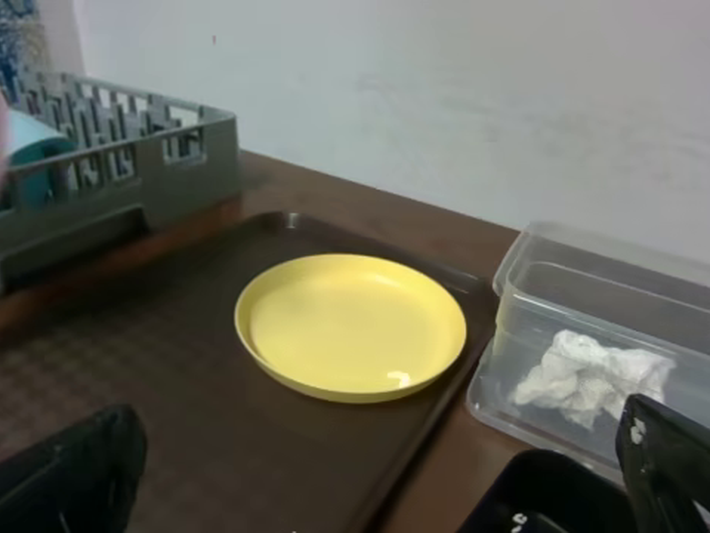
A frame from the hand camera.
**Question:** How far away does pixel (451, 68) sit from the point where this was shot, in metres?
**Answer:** ~0.571 metres

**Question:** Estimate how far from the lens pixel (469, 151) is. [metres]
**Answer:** ~0.599 metres

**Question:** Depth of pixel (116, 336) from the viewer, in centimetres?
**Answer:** ~37.3 centimetres

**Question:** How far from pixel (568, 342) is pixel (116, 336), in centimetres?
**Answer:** ~32.2 centimetres

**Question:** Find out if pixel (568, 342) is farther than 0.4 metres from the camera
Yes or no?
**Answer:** no

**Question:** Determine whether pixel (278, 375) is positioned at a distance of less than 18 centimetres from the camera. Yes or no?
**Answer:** no

